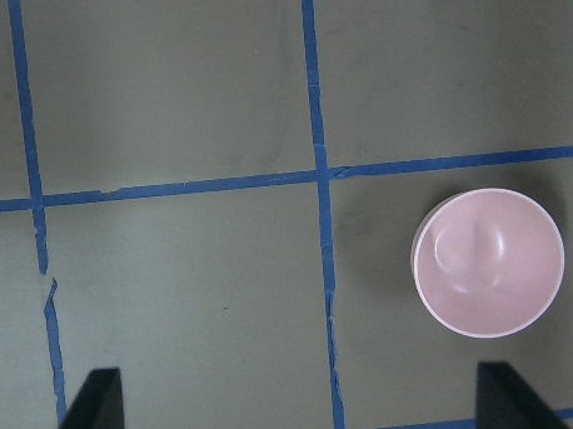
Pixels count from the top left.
In this wrist-cam shot, is the bowl at (x=489, y=263) on the left or the right side of the fingers?
A) right
B) left
Answer:
A) right
how far do the fingers have to go forward to get to the bowl at (x=489, y=263)
A) 658 millimetres
B) 345 millimetres
Answer:
B) 345 millimetres
